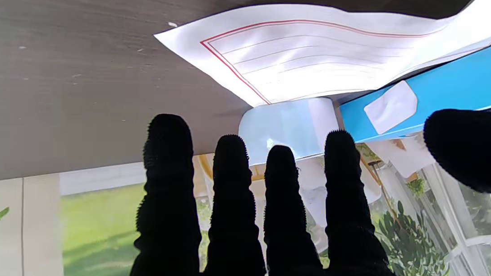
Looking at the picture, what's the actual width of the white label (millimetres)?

41

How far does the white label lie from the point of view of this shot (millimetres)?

297

